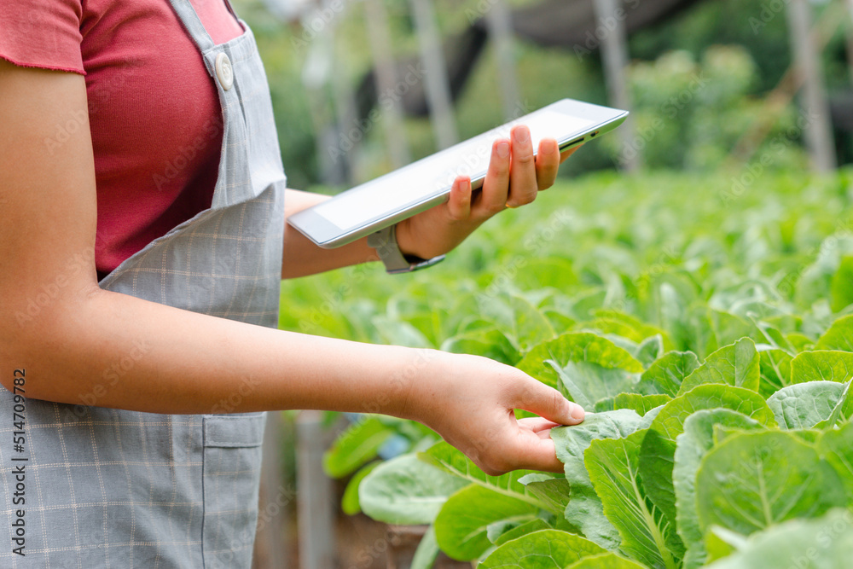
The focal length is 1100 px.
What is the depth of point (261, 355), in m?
0.57
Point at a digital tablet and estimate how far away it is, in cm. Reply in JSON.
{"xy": [441, 173], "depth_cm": 72.9}
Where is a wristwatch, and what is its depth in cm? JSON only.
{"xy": [396, 254], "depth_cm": 76.5}
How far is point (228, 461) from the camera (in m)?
0.67
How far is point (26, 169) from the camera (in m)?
0.54
